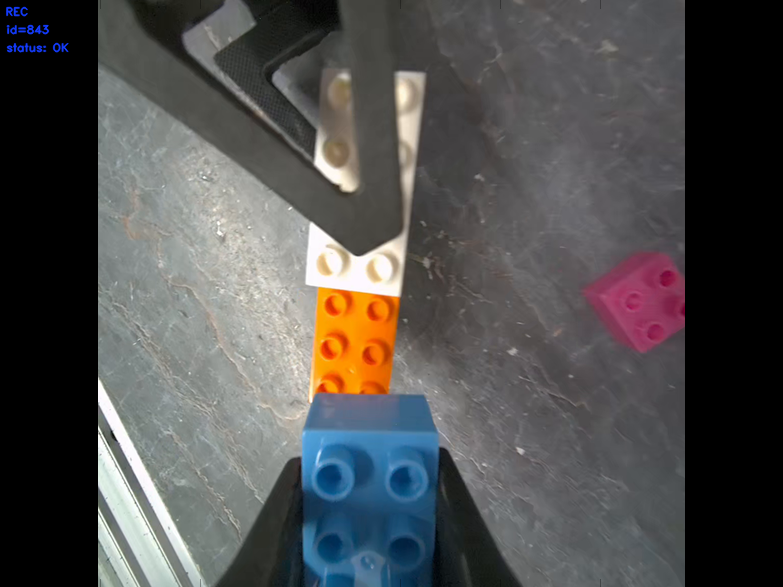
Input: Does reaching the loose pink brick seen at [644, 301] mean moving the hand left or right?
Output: Right.
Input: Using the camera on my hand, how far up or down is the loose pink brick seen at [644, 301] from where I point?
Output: 1.6 centimeters up.
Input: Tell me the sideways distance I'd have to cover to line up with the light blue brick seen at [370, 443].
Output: 0.2 centimeters right.
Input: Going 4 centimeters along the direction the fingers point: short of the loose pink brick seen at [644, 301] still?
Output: Yep.
